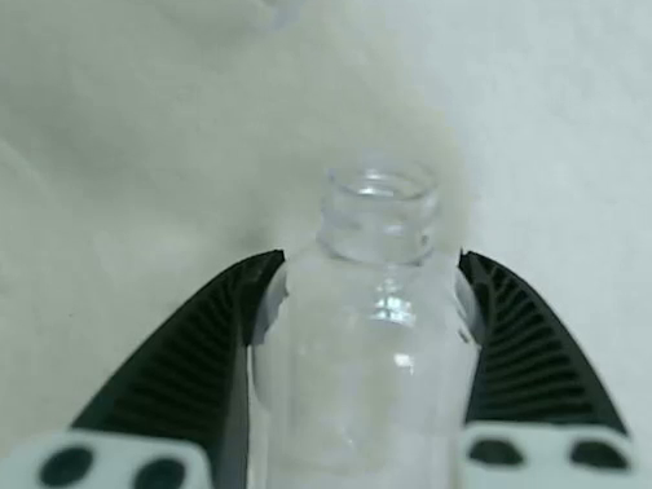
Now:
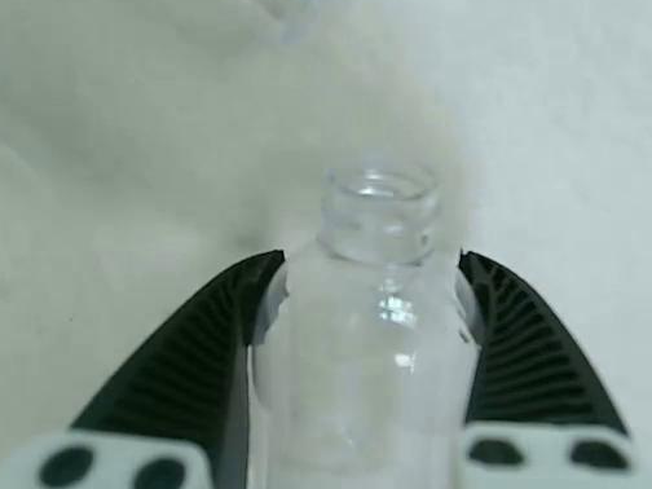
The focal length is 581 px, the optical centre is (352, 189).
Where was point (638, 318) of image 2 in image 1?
[644, 309]
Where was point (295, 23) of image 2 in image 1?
[289, 11]
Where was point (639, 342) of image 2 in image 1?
[646, 333]
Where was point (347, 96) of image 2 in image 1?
[342, 84]
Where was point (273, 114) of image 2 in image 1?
[268, 104]
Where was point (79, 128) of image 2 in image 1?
[74, 121]
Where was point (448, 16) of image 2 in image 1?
[442, 1]
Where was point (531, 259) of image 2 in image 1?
[532, 249]
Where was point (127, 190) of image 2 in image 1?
[123, 184]
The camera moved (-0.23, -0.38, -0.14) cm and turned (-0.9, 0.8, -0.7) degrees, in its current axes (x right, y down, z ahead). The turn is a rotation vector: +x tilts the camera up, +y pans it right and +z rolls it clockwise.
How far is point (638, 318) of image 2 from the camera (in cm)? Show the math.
Same point in image 1: (644, 309)
Lens distortion: small
With the camera's turn undone = (644, 309) rotated by (0.9, -0.8, 0.7) degrees = (632, 302)
Shift in y = 302 - 318 = -16 px
Pixels from centre = 302 - 189 = 113 px
Depth = (focal length * move down - pixels from centre * move ahead) / shift = (581 * (-0.38) - 113 * (-0.14)) / (-16) = (-220.78 - (-15.82)) / (-16) = -204.96 / (-16) = 12.8 cm
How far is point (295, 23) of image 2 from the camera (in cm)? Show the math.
Same point in image 1: (289, 11)
Lens distortion: small
With the camera's turn undone = (289, 11) rotated by (0.9, -0.8, 0.7) degrees = (283, 0)
Shift in y = 0 - 23 = -23 px
Pixels from centre = 0 - 189 = -189 px
Depth = (focal length * move down - pixels from centre * move ahead) / shift = (581 * (-0.38) - (-189) * (-0.14)) / (-23) = (-220.78 - 26.46) / (-23) = -247.24 / (-23) = 10.7 cm
